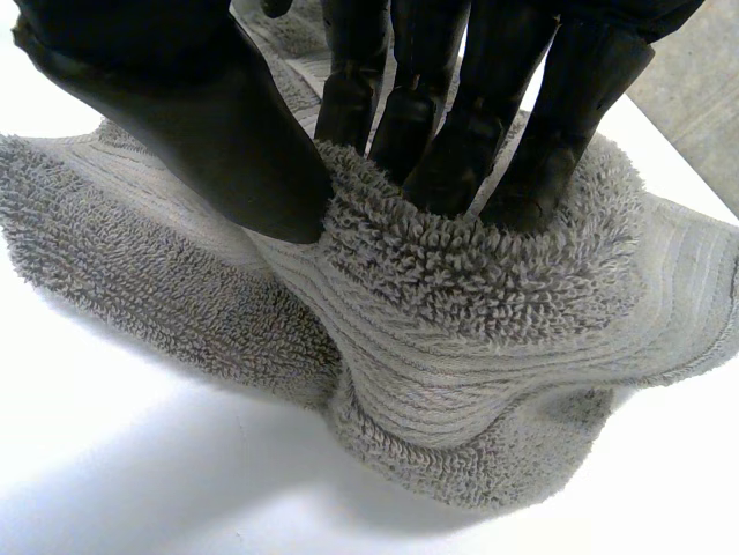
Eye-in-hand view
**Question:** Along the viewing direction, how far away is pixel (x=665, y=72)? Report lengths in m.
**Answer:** 0.653 metres.

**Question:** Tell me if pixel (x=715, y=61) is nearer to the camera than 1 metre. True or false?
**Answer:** True.

